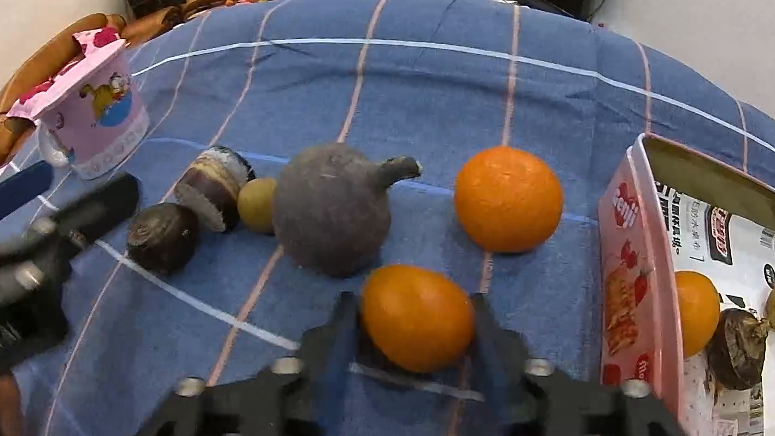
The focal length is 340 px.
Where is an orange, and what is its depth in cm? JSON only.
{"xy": [416, 314], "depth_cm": 9.7}
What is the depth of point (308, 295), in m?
0.13
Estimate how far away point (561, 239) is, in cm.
14.6
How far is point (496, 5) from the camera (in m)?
0.18
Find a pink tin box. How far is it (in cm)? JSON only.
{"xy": [641, 312], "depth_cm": 9.1}
